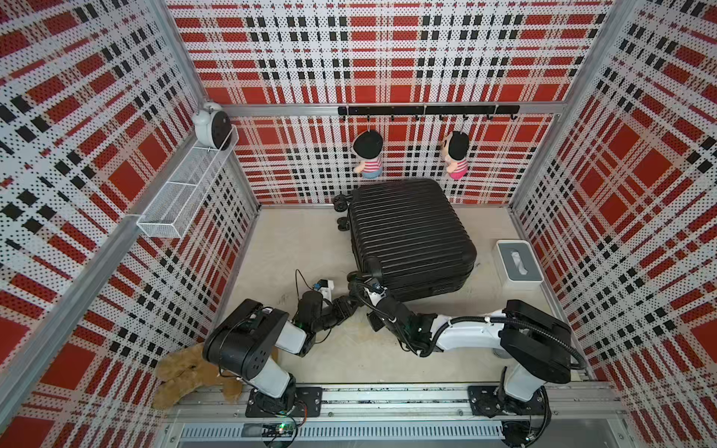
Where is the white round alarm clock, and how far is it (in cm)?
(213, 125), 79.4 cm
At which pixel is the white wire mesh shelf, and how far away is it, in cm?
(171, 214), 69.7 cm
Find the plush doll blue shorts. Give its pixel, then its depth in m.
(367, 144), 0.941 m
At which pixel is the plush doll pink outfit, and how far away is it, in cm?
(455, 145), 96.3 cm
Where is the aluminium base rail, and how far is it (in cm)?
(322, 414), 74.4 cm
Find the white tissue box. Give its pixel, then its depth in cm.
(517, 264), 97.9 cm
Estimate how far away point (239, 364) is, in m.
0.45
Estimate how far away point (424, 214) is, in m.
0.91
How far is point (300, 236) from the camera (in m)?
1.12
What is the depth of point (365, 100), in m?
0.92
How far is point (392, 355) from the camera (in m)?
0.83
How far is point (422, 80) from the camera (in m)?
0.87
